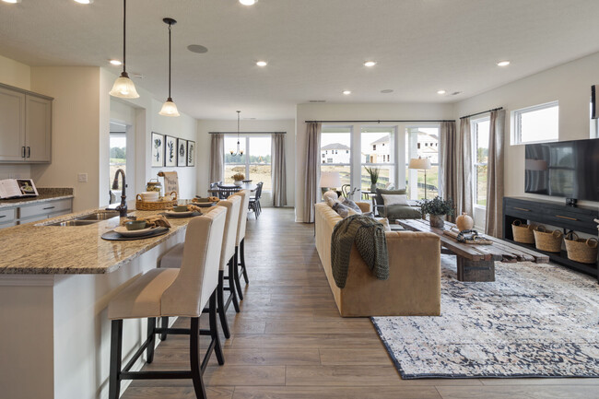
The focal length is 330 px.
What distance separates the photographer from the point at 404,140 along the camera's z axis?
7.61 metres

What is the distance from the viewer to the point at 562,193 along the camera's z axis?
14.8 ft

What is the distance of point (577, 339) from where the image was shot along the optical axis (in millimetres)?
2404

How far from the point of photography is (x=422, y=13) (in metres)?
3.20

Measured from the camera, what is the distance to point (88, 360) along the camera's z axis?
5.13 feet

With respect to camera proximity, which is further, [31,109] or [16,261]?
[31,109]

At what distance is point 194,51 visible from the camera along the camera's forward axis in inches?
165

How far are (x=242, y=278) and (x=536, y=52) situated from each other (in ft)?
15.3

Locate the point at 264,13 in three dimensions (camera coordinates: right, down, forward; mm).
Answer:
(-331, -1785, 3184)

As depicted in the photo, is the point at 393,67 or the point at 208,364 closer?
the point at 208,364

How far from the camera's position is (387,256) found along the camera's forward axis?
271cm

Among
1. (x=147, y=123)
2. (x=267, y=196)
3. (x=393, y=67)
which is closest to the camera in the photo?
(x=393, y=67)

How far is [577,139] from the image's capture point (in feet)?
14.5

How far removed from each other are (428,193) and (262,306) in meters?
5.90

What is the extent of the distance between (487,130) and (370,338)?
18.5ft

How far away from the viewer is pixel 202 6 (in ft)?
10.0

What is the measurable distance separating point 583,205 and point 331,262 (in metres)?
3.72

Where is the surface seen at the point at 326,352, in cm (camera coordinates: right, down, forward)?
(19, 105, 227)

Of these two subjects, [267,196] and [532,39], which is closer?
[532,39]

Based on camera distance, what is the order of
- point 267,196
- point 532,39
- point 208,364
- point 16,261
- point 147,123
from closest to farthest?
point 16,261, point 208,364, point 532,39, point 147,123, point 267,196

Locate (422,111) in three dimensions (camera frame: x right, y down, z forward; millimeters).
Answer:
(2798, -1991, 7551)

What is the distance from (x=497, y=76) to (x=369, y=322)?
4.81 metres

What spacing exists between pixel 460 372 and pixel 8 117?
533 cm
